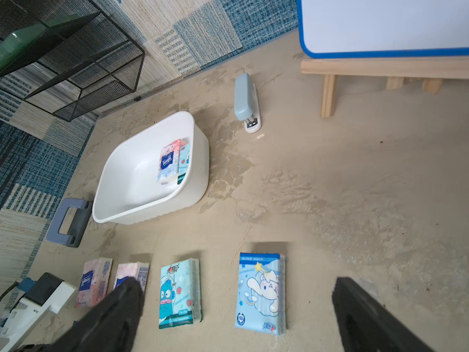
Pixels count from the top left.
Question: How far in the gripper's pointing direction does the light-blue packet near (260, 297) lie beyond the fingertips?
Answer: Roughly 3.5 inches.

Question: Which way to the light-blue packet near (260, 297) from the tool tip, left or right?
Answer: Right.

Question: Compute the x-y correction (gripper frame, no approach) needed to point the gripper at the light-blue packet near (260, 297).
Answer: 1.0 inches right, then 5.2 inches down.

